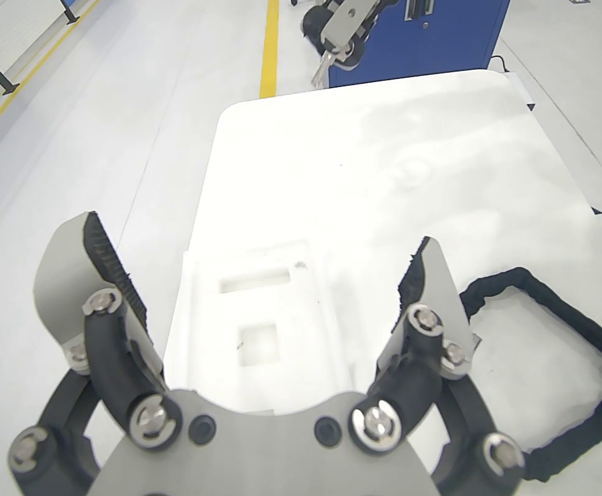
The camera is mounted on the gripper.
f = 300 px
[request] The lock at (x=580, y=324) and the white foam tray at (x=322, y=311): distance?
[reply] About 28.6cm.
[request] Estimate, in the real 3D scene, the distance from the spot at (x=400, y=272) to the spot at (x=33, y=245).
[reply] About 174.4cm.
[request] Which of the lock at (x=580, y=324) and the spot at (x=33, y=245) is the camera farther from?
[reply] The spot at (x=33, y=245).
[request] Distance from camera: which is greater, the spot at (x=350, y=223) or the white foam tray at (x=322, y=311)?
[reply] The spot at (x=350, y=223).
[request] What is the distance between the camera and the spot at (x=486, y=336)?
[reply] About 37.2cm.
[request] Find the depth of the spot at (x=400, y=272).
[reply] About 42.2cm.
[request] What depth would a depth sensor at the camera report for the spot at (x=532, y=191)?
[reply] About 45.6cm.
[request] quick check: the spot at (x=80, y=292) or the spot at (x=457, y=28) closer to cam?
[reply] The spot at (x=80, y=292).
